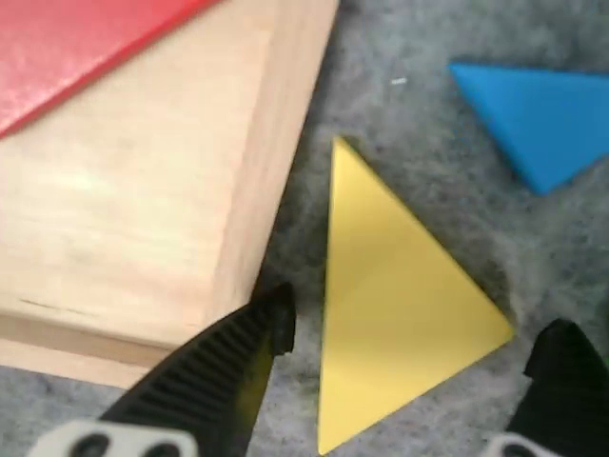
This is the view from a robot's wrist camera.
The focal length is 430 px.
The z-distance from the camera to the yellow triangle located at (x=391, y=304) is 107 mm.
The scene depth at the surface at (x=538, y=310) is 117 mm.
Taking depth into account, the surface at (x=538, y=310) and the surface at (x=438, y=401) are 41 mm apart.
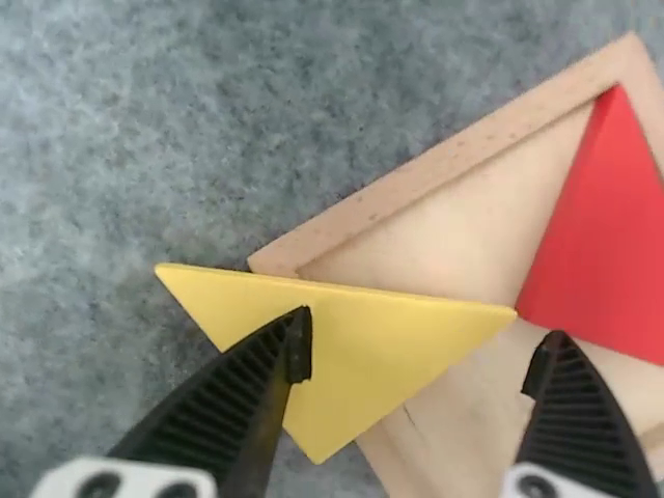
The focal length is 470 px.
The z-distance from the camera to the wooden tray located at (x=435, y=165) is 128 mm.
The scene depth at the surface at (x=296, y=87) is 130 mm.
Taking depth into account, the yellow triangle located at (x=364, y=343) and the surface at (x=632, y=136) are 94 mm apart.
